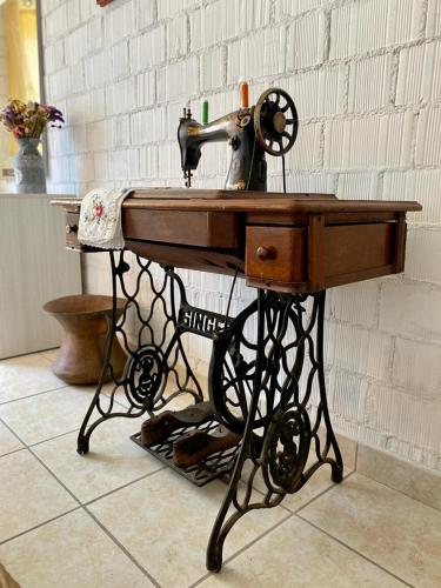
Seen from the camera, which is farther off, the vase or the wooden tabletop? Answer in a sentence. Given the vase and the wooden tabletop, the farther one from the lens is the vase.
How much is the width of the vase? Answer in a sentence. Side to side, the width of the vase is about 0.12 m.
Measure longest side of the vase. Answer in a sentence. At its longest, the vase measures roughly 0.23 m.
